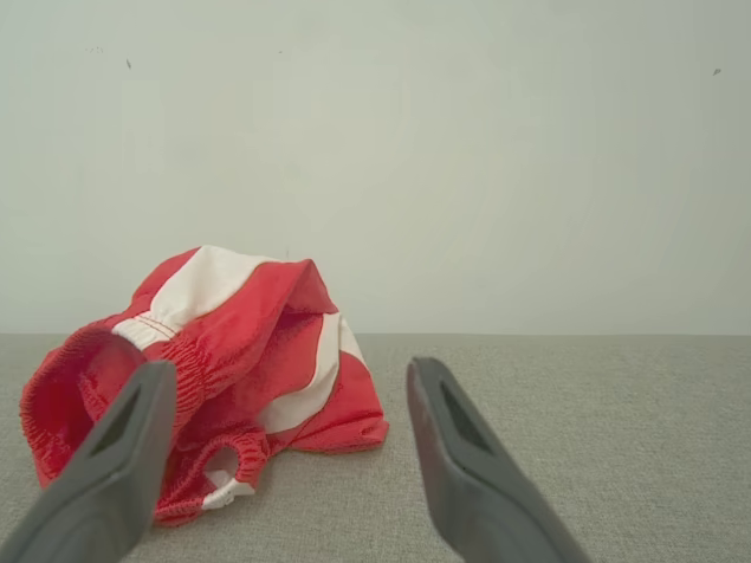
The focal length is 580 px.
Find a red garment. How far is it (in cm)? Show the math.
Pixel: (234, 315)
Edges: (145, 280), (232, 497)
Size in the image = √((232 − 145)² + (497 − 280)²) = 234 px
Actual size ≈ 11.6 cm
Distance = focal length × actual size / size in the image = 580 × 11.6 / 234 = 28.8 cm
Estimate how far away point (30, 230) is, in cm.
72.1
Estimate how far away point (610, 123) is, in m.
0.569
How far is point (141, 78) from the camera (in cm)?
62.8
